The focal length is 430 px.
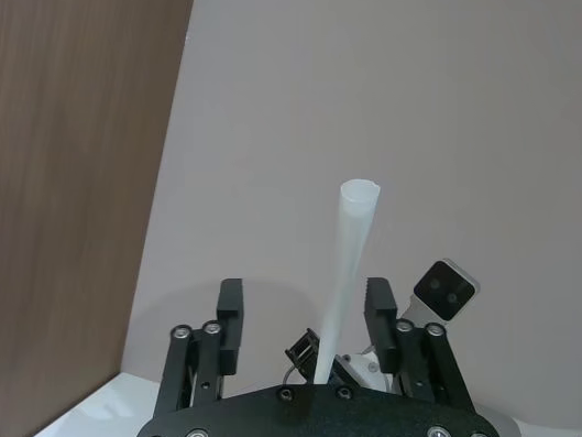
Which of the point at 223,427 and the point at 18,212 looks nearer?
the point at 223,427

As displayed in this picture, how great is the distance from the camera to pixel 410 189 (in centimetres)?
73.3

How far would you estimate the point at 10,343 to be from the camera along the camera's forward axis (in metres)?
0.514

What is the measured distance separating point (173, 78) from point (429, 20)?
0.449 meters

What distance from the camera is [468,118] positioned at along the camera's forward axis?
711 millimetres

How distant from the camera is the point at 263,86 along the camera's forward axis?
0.754 m

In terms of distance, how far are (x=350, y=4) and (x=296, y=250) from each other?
1.415 ft

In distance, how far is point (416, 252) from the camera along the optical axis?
0.740 m

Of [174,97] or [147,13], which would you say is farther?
[174,97]

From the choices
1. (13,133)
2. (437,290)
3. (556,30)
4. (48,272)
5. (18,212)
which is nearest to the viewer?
(437,290)

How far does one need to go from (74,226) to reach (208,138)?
285 millimetres

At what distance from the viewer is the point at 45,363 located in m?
0.589

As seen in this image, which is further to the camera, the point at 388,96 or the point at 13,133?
the point at 388,96

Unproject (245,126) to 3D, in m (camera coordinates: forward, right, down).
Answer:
(0.764, -0.080, -0.164)

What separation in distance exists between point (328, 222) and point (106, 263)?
1.219ft

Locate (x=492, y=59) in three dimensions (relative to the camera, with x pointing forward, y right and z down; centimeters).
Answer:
(69.8, 33.0, -26.0)

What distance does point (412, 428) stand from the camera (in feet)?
0.427

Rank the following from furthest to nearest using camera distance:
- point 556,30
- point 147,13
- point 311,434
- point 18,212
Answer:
point 556,30 > point 147,13 > point 18,212 > point 311,434

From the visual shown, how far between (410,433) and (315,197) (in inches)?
25.15

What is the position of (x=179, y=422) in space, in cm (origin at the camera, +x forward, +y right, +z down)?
(13.2, -3.4, 6.2)

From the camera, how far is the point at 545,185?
70.3 cm

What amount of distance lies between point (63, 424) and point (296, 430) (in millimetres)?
658

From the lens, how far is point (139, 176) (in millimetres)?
724
